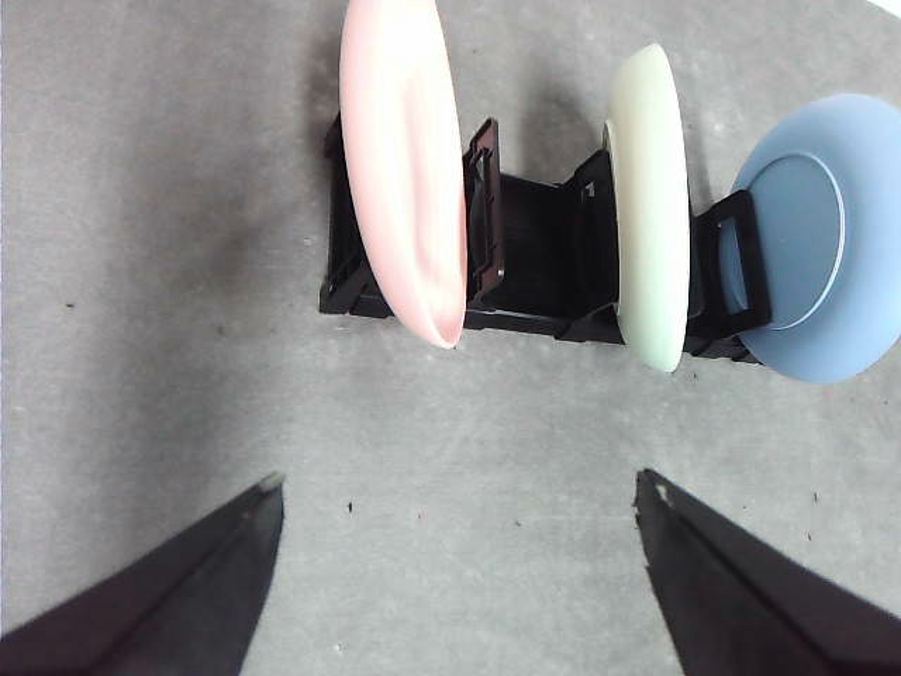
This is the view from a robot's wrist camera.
the blue plate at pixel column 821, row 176 offset from the jaw tips along pointing direction	32.5 cm
the blue plate offset from gripper (L/R)	Right 23.4 cm
Image-frame vertical shift to point the gripper at the blue plate	Up
